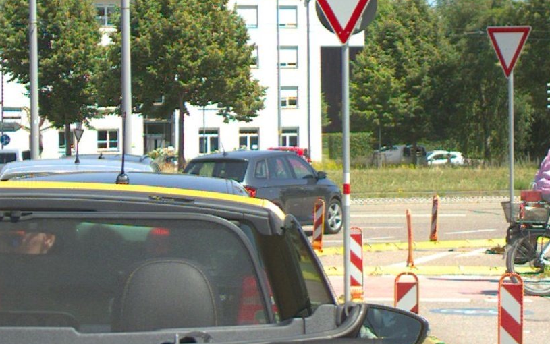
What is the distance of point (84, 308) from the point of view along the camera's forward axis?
15.2 feet

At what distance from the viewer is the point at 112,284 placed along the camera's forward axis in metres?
4.65

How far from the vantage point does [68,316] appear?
15.2ft

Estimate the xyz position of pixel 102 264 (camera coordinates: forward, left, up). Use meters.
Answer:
(4.65, 0.35, -0.19)

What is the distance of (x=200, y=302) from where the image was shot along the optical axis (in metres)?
4.66

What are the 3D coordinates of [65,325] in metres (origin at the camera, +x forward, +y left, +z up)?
(4.63, 0.42, -0.31)

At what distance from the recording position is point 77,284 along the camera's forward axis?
465 centimetres

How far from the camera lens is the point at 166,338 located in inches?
183

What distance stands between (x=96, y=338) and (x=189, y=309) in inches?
7.7

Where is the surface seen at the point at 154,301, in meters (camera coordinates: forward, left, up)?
(4.64, 0.24, -0.26)

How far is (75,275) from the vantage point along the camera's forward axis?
4.66 m

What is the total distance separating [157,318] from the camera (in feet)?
15.3

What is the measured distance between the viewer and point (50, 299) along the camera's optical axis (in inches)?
183
